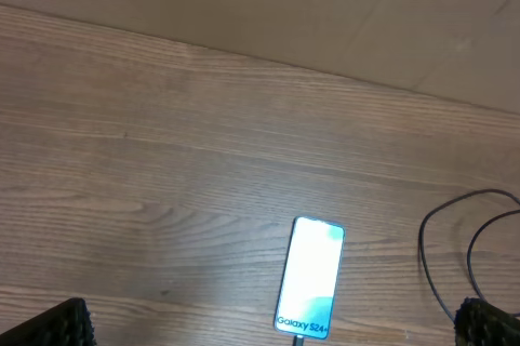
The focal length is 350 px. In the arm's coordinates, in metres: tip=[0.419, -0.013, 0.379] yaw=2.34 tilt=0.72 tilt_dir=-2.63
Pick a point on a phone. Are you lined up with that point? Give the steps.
Phone: at (312, 264)
Going straight down, the gripper lands at: (197, 288)
Offset right in the picture ≈ 0.156 m
Offset up in the picture ≈ 0.034 m
Picture right, in the arm's axes = (cos(yaw), sin(yaw)) = (cos(2.34), sin(2.34)) = (-0.696, 0.718)
Picture up, in the arm's axes = (-sin(yaw), cos(yaw)) = (-0.718, -0.696)
Move = offset right * picture right + offset up * picture up = 0.156 * (-0.696, 0.718) + 0.034 * (-0.718, -0.696) = (-0.133, 0.088) m
New position = tip + move = (0.419, -0.013) + (-0.133, 0.088) = (0.286, 0.075) m
Distance to move = sqrt((-0.133)^2 + 0.088^2) = 0.159 m
Lined up (within 0.02 m)? 0.159 >= 0.02, so no
